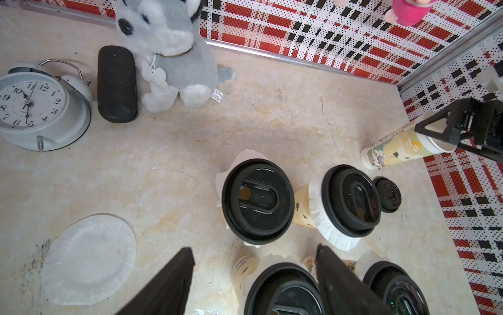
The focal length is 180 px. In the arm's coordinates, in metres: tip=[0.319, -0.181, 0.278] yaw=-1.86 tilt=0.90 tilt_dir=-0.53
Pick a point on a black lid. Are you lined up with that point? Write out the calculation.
Black lid: at (257, 192)
Where the gripper would land if lowered vertically: (213, 239)
Error right in the picture ≈ 0.030 m
Error up in the picture ≈ 0.051 m
Picture right, in the arm's axes = (cos(yaw), sin(yaw)) = (cos(-1.86), sin(-1.86)) = (-0.285, -0.958)
Picture up, in the arm's axes = (-sin(yaw), cos(yaw)) = (0.958, -0.285)
Move = error right * picture right + error up * picture up = 0.030 * (-0.285, -0.958) + 0.051 * (0.958, -0.285) = (0.040, -0.043) m
Target = tip + move = (0.319, -0.181) + (0.040, -0.043) = (0.359, -0.224) m
Distance to move = sqrt(0.040^2 + (-0.043)^2) = 0.059 m
Lined up (within 0.02 m)? 0.059 >= 0.02, so no
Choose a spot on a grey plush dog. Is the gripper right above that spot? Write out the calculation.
Grey plush dog: at (158, 25)
Where the gripper would land if lowered vertically: (213, 239)
Error right in the picture ≈ -0.110 m
Error up in the picture ≈ 0.253 m
Picture right, in the arm's axes = (cos(yaw), sin(yaw)) = (cos(-1.86), sin(-1.86)) = (-0.285, -0.958)
Picture up, in the arm's axes = (-sin(yaw), cos(yaw)) = (0.958, -0.285)
Move = error right * picture right + error up * picture up = -0.110 * (-0.285, -0.958) + 0.253 * (0.958, -0.285) = (0.274, 0.033) m
Target = tip + move = (0.319, -0.181) + (0.274, 0.033) = (0.593, -0.148) m
Distance to move = sqrt(0.274^2 + 0.033^2) = 0.276 m
Lined up (within 0.02 m)? 0.276 >= 0.02, so no
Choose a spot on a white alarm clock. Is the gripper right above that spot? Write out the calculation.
White alarm clock: at (44, 104)
Where the gripper would land if lowered vertically: (213, 239)
Error right in the picture ≈ -0.287 m
Error up in the picture ≈ 0.190 m
Picture right, in the arm's axes = (cos(yaw), sin(yaw)) = (cos(-1.86), sin(-1.86)) = (-0.285, -0.958)
Picture up, in the arm's axes = (-sin(yaw), cos(yaw)) = (0.958, -0.285)
Move = error right * picture right + error up * picture up = -0.287 * (-0.285, -0.958) + 0.190 * (0.958, -0.285) = (0.264, 0.221) m
Target = tip + move = (0.319, -0.181) + (0.264, 0.221) = (0.583, 0.040) m
Distance to move = sqrt(0.264^2 + 0.221^2) = 0.344 m
Lined up (within 0.02 m)? 0.344 >= 0.02, so no
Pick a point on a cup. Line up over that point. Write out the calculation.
Cup: at (404, 146)
Where the gripper would land if lowered vertically: (213, 239)
Error right in the picture ≈ 0.387 m
Error up in the picture ≈ 0.177 m
Picture right, in the arm's axes = (cos(yaw), sin(yaw)) = (cos(-1.86), sin(-1.86)) = (-0.285, -0.958)
Picture up, in the arm's axes = (-sin(yaw), cos(yaw)) = (0.958, -0.285)
Move = error right * picture right + error up * picture up = 0.387 * (-0.285, -0.958) + 0.177 * (0.958, -0.285) = (0.059, -0.421) m
Target = tip + move = (0.319, -0.181) + (0.059, -0.421) = (0.378, -0.602) m
Distance to move = sqrt(0.059^2 + (-0.421)^2) = 0.425 m
Lined up to begin with (within 0.02 m)? 0.425 >= 0.02, so no
